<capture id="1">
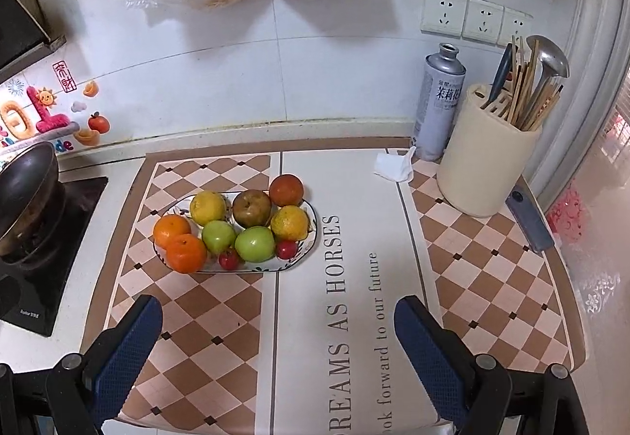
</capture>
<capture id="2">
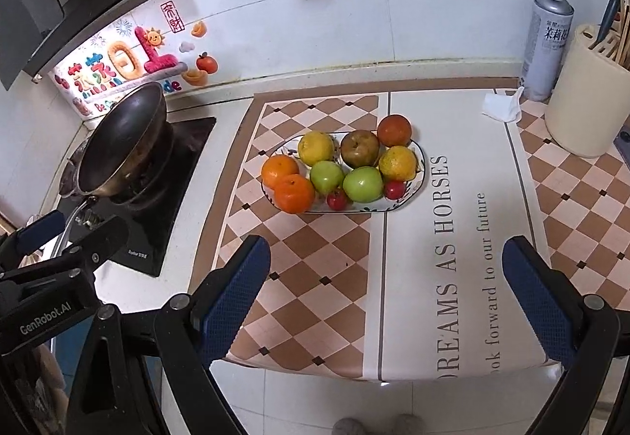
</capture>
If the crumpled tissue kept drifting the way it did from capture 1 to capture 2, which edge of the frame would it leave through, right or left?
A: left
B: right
B
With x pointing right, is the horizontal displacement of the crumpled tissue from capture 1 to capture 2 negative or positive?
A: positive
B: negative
A
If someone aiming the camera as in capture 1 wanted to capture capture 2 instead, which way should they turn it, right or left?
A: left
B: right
A
